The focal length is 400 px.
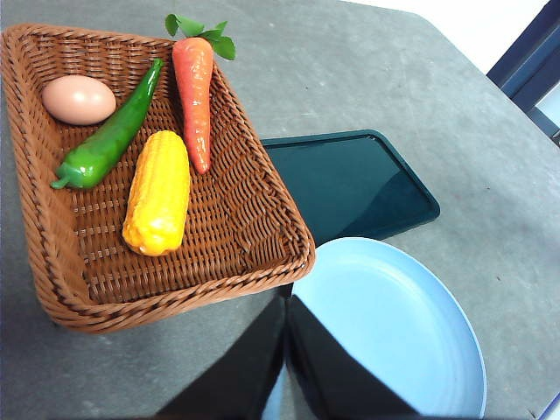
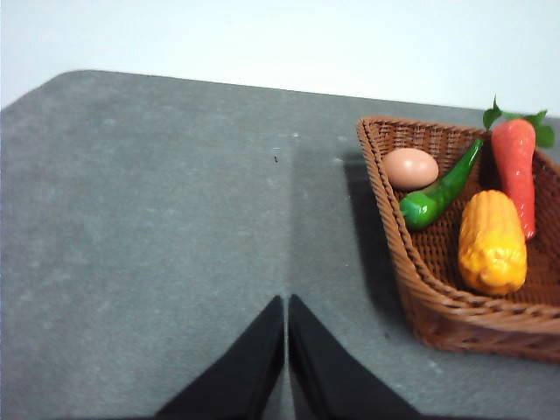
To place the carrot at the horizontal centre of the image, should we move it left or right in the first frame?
Right.
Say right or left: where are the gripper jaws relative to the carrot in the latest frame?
Left.
